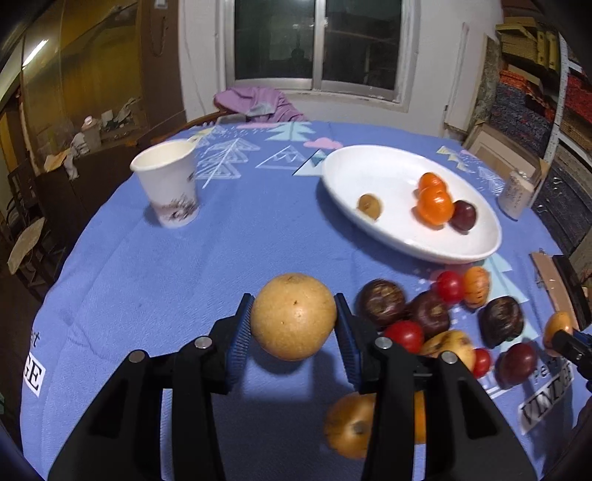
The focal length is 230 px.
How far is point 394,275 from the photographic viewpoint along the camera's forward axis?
0.20 metres

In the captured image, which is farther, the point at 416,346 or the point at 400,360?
the point at 416,346

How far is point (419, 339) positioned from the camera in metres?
0.13

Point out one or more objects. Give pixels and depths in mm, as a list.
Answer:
- round tan fruit (293, 316): 95 mm
- blue cloth (185, 278): 187 mm
- paper cup (168, 183): 196 mm

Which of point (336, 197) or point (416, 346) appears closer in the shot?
point (416, 346)

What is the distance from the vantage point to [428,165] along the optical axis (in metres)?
0.32

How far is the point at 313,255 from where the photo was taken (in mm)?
213

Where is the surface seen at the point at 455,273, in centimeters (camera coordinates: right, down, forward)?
(14.7, 2.7, 16.6)

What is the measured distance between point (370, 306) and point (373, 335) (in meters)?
0.08

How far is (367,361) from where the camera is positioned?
2.77 inches

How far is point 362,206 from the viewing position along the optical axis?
228mm

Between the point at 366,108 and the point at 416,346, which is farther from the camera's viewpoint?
the point at 366,108

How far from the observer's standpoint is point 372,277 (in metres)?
0.20

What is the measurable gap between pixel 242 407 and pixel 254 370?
0.094 ft

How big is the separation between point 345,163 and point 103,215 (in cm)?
35.9

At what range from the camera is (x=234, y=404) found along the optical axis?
0.12 m

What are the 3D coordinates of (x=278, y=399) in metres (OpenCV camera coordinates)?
(-0.009, 0.101, 0.122)

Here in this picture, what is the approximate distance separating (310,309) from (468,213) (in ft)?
0.80
